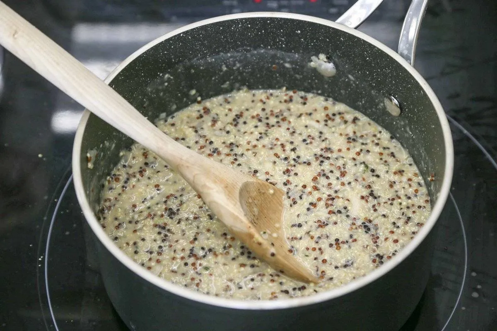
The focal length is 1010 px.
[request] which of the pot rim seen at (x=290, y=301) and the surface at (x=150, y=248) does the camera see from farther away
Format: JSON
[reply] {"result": "surface at (x=150, y=248)"}
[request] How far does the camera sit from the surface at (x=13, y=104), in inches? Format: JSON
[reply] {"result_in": 26.1}
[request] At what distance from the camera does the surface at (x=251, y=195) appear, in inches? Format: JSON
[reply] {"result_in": 21.6}
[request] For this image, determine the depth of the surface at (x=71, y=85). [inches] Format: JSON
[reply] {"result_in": 20.3}
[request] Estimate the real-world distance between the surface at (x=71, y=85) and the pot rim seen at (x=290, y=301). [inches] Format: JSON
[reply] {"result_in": 6.2}
